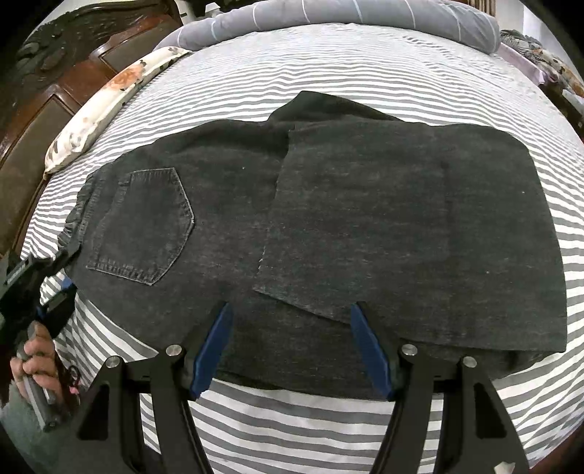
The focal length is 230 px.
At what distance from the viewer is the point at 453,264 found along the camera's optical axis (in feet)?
0.370

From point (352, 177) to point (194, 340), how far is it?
0.138 metres

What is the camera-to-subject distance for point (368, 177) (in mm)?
146

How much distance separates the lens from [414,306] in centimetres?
11.2

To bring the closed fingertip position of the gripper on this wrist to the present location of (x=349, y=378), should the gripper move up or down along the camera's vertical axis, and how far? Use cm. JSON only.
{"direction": "down", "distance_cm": 3.7}

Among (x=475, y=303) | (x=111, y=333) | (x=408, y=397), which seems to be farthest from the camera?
(x=111, y=333)

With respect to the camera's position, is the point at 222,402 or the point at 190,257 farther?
the point at 190,257

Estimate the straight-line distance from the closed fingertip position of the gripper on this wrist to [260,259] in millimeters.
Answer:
38

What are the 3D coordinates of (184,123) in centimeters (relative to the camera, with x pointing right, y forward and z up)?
(-15.0, 25.8, 17.6)

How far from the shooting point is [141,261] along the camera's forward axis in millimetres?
162

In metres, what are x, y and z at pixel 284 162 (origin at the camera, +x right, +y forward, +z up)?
(-0.005, 0.169, 0.067)

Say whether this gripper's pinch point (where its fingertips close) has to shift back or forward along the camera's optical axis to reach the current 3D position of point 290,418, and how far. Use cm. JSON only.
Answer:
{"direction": "back", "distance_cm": 2.0}

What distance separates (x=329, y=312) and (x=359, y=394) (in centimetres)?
5.3

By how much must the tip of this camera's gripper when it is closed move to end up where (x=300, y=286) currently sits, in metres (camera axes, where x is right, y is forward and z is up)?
(0.005, 0.002, 0.013)

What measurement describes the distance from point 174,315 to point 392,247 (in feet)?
0.502

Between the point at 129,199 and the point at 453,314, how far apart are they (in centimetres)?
30.2

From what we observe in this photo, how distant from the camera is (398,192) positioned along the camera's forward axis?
0.137 metres

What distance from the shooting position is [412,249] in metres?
0.123

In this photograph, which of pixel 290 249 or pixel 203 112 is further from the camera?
pixel 203 112

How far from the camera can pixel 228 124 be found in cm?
18.8

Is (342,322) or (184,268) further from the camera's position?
(184,268)

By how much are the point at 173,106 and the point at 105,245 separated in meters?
0.287

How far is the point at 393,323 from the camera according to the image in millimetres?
111

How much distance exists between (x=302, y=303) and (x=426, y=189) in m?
0.115

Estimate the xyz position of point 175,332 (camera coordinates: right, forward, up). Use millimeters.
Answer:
(-80, 135, -60)

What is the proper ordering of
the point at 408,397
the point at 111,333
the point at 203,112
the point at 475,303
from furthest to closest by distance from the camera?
the point at 203,112 → the point at 111,333 → the point at 475,303 → the point at 408,397

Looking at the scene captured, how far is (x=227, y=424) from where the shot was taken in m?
0.113
